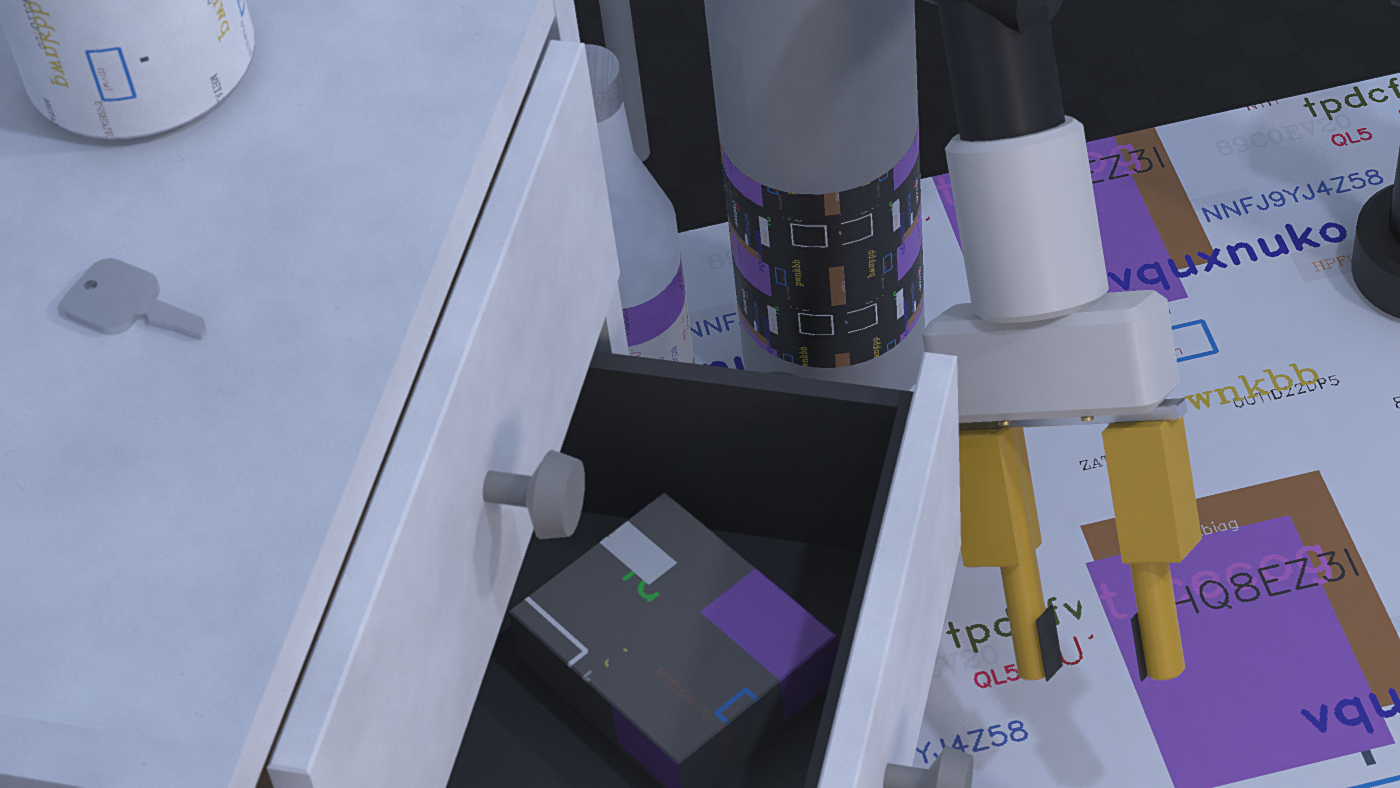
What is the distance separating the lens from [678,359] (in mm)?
1270

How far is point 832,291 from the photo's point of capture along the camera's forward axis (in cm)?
125.2

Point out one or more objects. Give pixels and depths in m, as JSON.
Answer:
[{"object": "key", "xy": [124, 301], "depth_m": 0.828}]

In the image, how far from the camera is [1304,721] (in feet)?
3.923

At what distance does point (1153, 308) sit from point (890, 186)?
0.197 meters

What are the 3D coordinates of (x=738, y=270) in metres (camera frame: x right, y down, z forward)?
(0.018, -0.056, 1.281)

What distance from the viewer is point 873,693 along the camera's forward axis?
2.968 ft

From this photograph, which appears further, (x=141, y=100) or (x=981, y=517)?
(x=981, y=517)

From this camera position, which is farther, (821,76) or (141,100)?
(821,76)

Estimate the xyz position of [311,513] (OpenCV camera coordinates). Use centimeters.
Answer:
(-10.7, 3.3, 77.5)

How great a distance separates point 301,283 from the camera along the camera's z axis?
0.831 m

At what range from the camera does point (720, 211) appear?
2721mm

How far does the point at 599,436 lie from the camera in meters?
1.064

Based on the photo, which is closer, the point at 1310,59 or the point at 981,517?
the point at 981,517

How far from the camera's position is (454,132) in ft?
2.844

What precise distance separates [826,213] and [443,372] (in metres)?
0.412

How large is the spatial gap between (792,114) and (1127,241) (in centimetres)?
27.6

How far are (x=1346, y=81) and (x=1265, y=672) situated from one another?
1.656m
